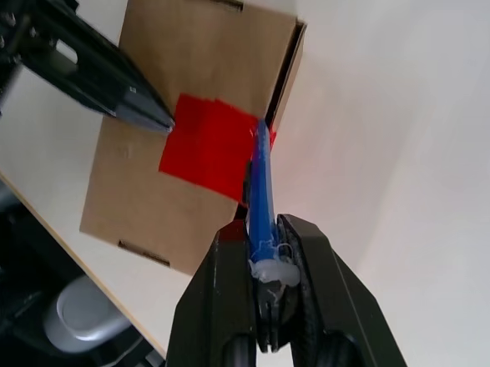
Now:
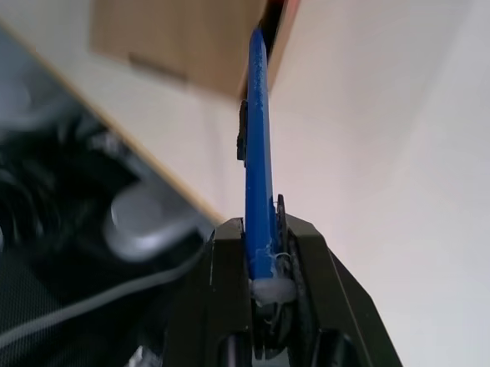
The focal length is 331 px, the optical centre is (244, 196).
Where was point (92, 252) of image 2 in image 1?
[29, 345]
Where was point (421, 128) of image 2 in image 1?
hidden
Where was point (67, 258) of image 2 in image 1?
[0, 353]
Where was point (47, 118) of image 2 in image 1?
[1, 196]
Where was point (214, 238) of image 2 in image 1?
on the gripper
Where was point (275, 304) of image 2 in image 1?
on the gripper
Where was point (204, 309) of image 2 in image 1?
on the gripper
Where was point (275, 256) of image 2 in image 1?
on the gripper
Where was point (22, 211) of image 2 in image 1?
out of view
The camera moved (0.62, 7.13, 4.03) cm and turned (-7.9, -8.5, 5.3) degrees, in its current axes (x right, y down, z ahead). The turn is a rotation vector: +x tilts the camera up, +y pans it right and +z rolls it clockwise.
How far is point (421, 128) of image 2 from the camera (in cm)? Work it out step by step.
In image 1: hidden, so can't triangulate
Depth ≈ 19.7 cm
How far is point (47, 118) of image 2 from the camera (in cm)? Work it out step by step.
In image 1: (1, 196)
Lens distortion: small
With the camera's turn undone = (1, 196) rotated by (7.9, 8.5, -5.3) degrees = (68, 171)
Shift in y = 171 − 118 = 53 px
Pixels from centre = 171 − 196 = -25 px
Depth = (focal length × move down − pixels from centre × move ahead) ÷ shift = (331 × 7.13 − (-25) × 4.03) ÷ 53 = (2360.03 − (-100.75)) ÷ 53 = 2460.78 ÷ 53 = 46.4 cm
